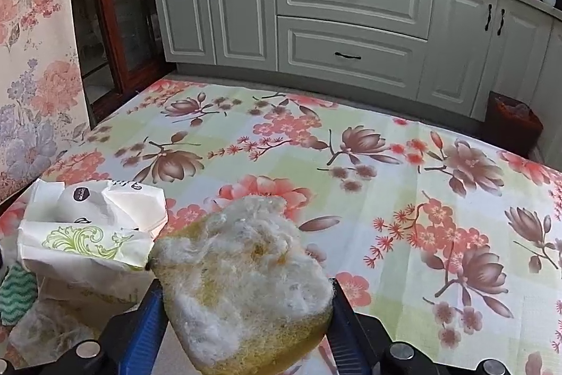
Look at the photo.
With image x growing to the right, if the target is the white tissue wad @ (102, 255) and the gripper is at the sponge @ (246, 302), is the error (target x minus gripper x) negative or positive?
A: positive
B: negative
B
Which object has less sideways clearance from the picture's left border, the sponge or the white tissue wad?
A: the white tissue wad
B: the sponge
A
